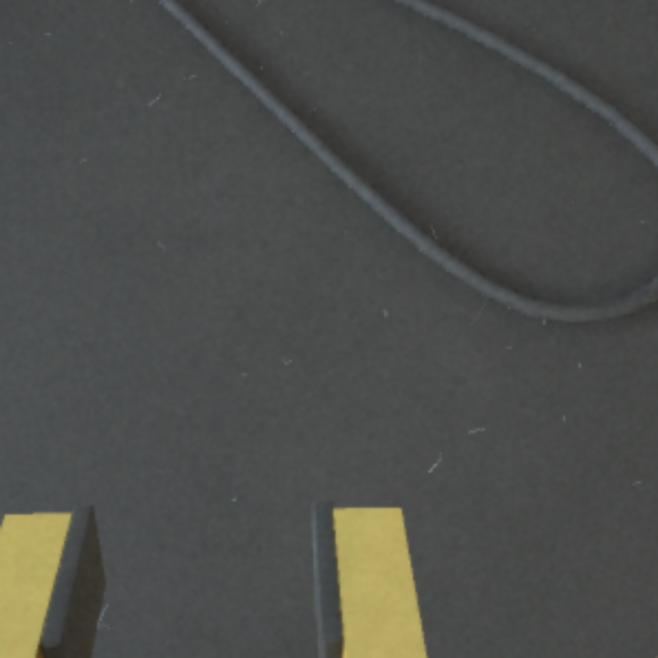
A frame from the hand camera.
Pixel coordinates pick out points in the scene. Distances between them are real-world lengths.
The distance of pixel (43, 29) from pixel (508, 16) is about 0.183 m.
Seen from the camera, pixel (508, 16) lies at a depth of 0.357 m.
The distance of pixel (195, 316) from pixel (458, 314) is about 0.086 m.
